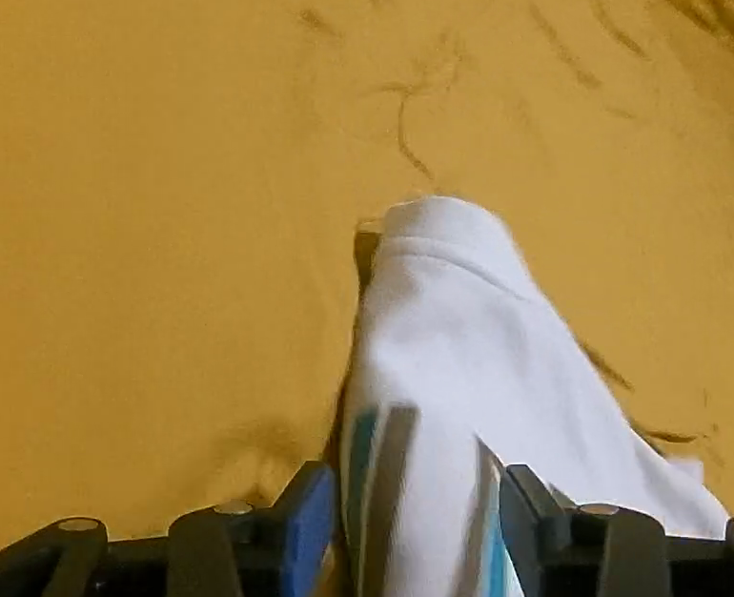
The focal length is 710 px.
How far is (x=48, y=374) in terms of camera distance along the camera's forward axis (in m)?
0.145

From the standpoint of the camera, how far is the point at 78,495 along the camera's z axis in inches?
5.56

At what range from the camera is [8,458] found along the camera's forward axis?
5.14 inches

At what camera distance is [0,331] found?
13.9 cm

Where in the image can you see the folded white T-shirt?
(470, 381)

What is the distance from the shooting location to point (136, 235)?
0.179 meters

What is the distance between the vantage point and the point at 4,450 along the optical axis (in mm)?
131

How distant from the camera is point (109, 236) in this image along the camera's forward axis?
0.171 metres

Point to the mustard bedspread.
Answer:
(41,105)

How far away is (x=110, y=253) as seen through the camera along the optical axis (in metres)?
0.170
